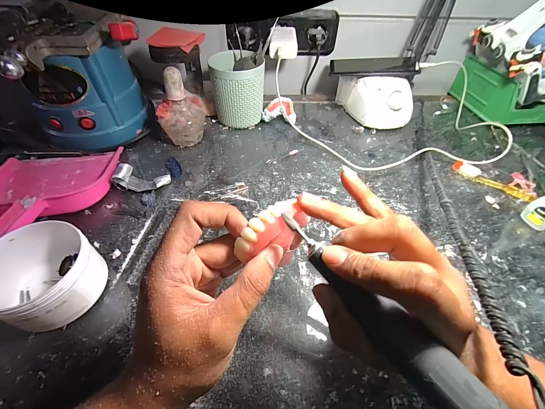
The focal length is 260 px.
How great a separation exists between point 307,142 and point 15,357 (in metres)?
0.45

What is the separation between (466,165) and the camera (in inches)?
16.37

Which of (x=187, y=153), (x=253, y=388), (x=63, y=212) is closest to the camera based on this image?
(x=253, y=388)

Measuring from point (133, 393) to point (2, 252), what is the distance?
213 millimetres

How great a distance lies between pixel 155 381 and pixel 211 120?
0.45m

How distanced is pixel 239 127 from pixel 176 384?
16.64 inches

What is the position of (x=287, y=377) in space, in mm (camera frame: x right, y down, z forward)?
(13, 156, 234)

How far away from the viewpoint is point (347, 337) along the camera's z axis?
0.481 ft

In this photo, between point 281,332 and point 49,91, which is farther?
point 49,91

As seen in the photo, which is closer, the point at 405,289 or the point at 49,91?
the point at 405,289

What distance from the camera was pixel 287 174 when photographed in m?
0.41

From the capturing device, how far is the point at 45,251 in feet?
0.95

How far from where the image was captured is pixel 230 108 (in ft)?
1.51

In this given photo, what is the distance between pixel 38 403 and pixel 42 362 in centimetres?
3.2

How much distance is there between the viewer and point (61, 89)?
0.36 m

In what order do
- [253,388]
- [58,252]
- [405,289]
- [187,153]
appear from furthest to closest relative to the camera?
[187,153], [58,252], [253,388], [405,289]

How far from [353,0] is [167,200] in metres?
1.95

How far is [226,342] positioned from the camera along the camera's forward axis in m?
0.15

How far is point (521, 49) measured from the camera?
42.4 cm

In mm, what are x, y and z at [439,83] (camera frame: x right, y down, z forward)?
(391, -284, 610)

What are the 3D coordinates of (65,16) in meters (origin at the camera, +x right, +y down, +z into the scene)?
(-0.311, -0.283, 0.392)

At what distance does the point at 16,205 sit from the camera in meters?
0.31

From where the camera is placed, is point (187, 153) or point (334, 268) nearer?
point (334, 268)
